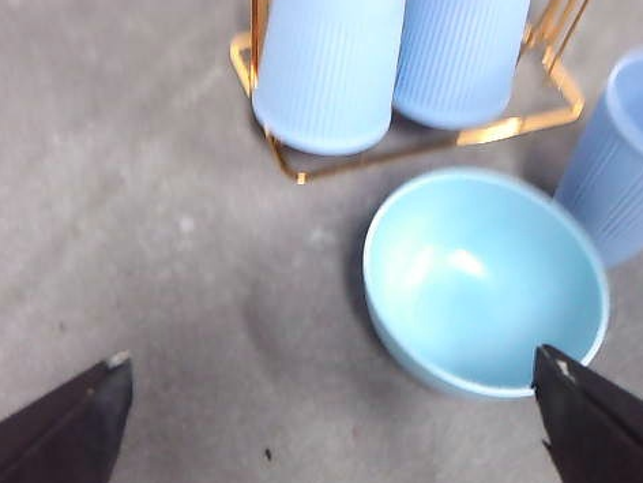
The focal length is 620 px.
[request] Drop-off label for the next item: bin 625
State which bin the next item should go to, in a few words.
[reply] Bin 625
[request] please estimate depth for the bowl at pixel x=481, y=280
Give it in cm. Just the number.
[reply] 34.4
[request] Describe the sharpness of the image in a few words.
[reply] Soft and slightly blurry
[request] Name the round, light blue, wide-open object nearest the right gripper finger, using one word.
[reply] Bowl
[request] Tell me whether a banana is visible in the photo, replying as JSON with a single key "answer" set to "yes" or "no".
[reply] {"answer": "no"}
